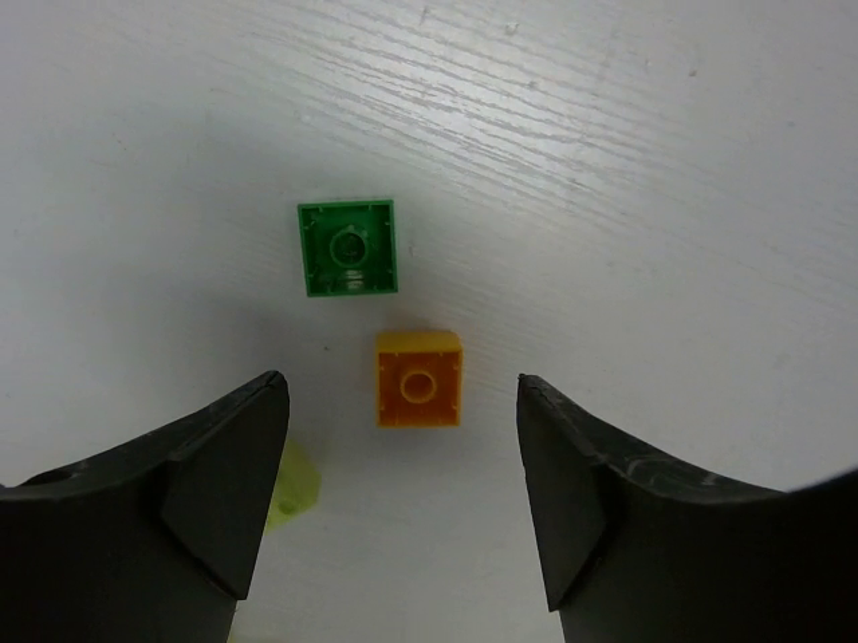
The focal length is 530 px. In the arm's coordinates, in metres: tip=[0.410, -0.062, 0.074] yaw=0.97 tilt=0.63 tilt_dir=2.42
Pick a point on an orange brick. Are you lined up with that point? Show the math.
Orange brick: pixel (418, 365)
Going straight down, the gripper lands at: (394, 341)
Offset right in the image ≈ 0.009 m
Offset up in the image ≈ -0.010 m
Image right, in the arm's axes = (cos(yaw), sin(yaw)) = (cos(0.97), sin(0.97)) = (0.565, 0.825)
Image up, in the arm's axes = (-sin(yaw), cos(yaw)) = (-0.825, 0.565)
Move = offset right × image right + offset up × image up = 0.009 × (0.565, 0.825) + (-0.010) × (-0.825, 0.565) = (0.013, 0.002) m
Target = tip + move = (0.410, -0.062) + (0.013, 0.002) = (0.423, -0.060) m
Length of the move = √(0.013² + 0.002²) = 0.013 m
Lined up (within 0.02 m)? 0.013 < 0.02, so yes
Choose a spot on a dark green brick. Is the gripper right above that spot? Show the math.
Dark green brick: pixel (346, 237)
Going straight down, the gripper lands at: (394, 341)
Offset right in the image ≈ -0.016 m
Offset up in the image ≈ 0.038 m
Image right, in the arm's axes = (cos(yaw), sin(yaw)) = (cos(0.97), sin(0.97)) = (0.565, 0.825)
Image up, in the arm's axes = (-sin(yaw), cos(yaw)) = (-0.825, 0.565)
Move = offset right × image right + offset up × image up = -0.016 × (0.565, 0.825) + 0.038 × (-0.825, 0.565) = (-0.040, 0.008) m
Target = tip + move = (0.410, -0.062) + (-0.040, 0.008) = (0.370, -0.054) m
Length of the move = √((-0.040)² + 0.008²) = 0.041 m
Lined up (within 0.02 m)? 0.041 ≥ 0.02, so no
